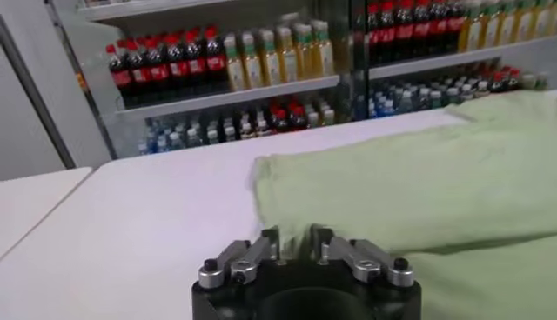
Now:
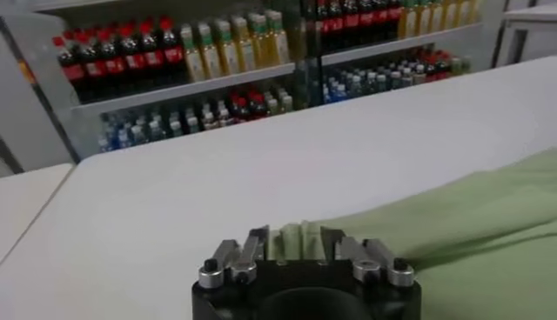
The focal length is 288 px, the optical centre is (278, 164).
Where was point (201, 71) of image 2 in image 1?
[242, 81]
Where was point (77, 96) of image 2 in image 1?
[123, 102]
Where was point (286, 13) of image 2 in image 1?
[334, 23]
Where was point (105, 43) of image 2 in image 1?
[152, 50]
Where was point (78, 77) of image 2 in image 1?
[125, 83]
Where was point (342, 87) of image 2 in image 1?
[390, 103]
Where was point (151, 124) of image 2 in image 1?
[189, 132]
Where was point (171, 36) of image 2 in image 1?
[215, 45]
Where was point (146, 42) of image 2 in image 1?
[190, 50]
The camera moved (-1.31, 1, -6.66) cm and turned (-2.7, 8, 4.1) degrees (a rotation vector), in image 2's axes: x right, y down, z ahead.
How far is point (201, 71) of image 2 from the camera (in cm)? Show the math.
In image 1: (242, 81)
Lens distortion: small
Corrected for the turn = (242, 81) rotated by (2.7, -8, -4.1) degrees = (193, 68)
Disparity in x = 193 − 201 = -8 px, too small to triangulate
Estimated depth ≈ 113.2 cm
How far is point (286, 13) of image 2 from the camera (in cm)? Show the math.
In image 1: (334, 23)
Lens distortion: small
Corrected for the turn = (334, 23) rotated by (2.7, -8, -4.1) degrees = (283, 6)
Disparity in y = 6 − 13 = -7 px, too small to triangulate
Estimated depth ≈ 112.7 cm
